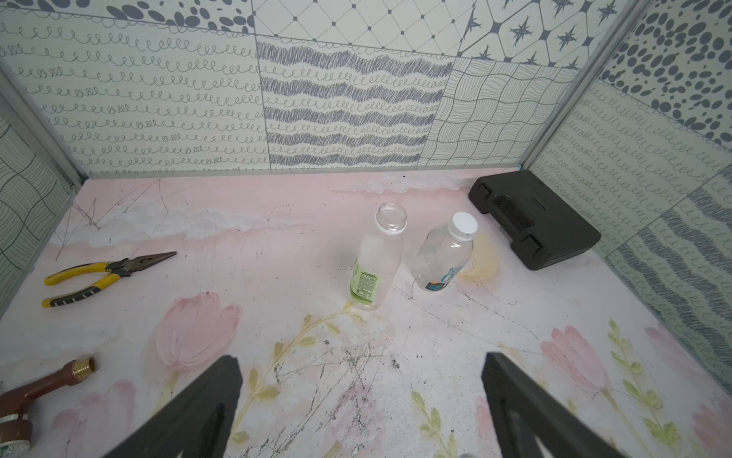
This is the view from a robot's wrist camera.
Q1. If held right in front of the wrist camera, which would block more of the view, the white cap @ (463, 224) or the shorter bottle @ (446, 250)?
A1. The shorter bottle.

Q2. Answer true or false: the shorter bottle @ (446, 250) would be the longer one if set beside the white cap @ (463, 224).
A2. True.

